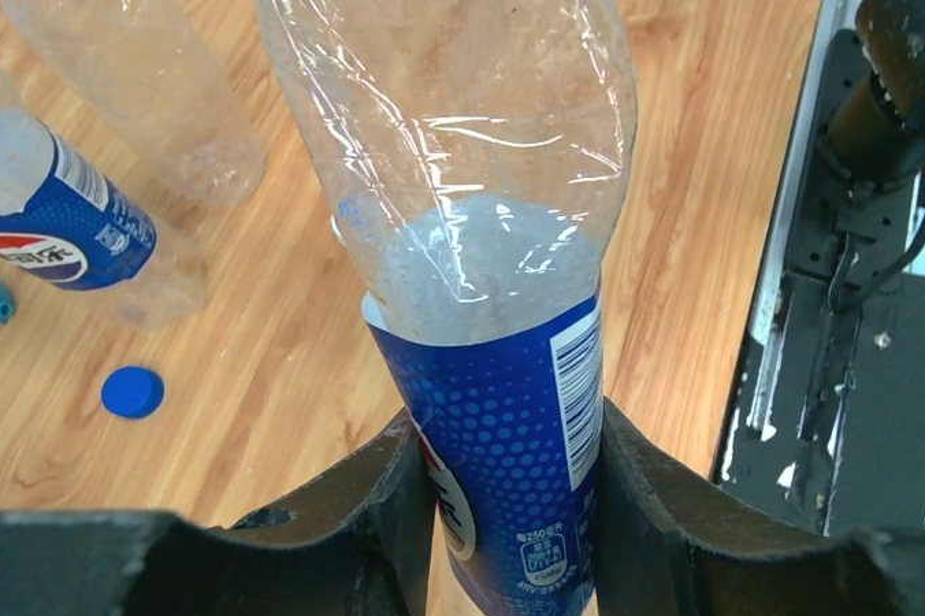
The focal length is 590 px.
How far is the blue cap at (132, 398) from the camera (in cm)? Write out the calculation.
Real size ≈ 3.0 cm
Endpoints: (132, 366), (132, 418)
Size in pixels = 418 - 366 = 52 px
Depth = focal length * real size / size in pixels = 590 * 3.0 / 52 = 34.0 cm
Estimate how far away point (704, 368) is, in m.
0.36
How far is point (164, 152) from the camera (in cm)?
32.7
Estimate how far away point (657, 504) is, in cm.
8.2
